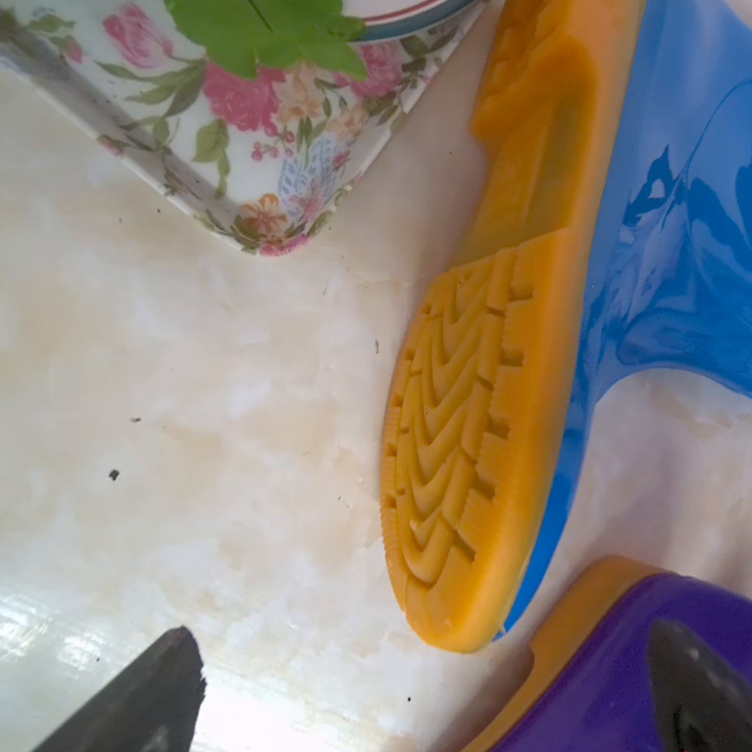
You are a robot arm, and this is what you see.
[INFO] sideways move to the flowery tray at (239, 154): Left 61 millimeters
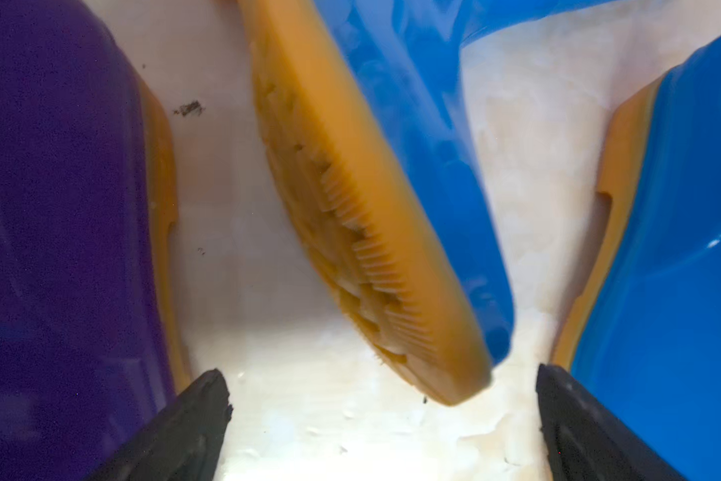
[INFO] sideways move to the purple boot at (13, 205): Left 79 millimeters
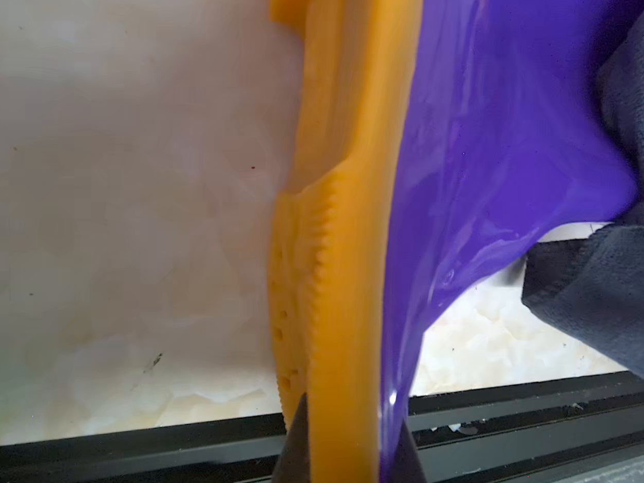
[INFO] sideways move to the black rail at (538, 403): Right 118 millimeters
